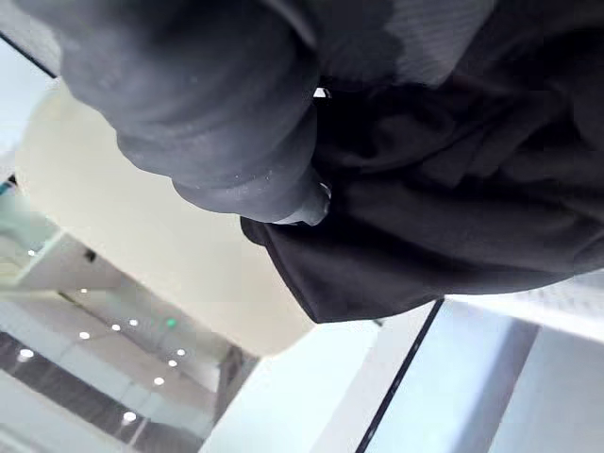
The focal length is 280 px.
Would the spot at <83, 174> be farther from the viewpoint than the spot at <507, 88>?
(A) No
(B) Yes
B
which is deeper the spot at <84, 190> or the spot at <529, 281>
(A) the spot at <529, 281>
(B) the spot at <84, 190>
B
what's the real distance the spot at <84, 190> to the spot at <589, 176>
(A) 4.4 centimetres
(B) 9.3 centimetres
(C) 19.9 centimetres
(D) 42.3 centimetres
D
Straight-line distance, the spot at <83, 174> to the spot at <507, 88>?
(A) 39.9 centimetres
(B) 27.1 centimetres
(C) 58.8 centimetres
A
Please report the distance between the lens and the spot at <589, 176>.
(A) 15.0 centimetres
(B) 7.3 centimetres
B
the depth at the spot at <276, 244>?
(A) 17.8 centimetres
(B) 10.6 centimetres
B
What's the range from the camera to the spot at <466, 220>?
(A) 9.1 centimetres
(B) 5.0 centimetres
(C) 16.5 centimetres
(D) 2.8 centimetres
A
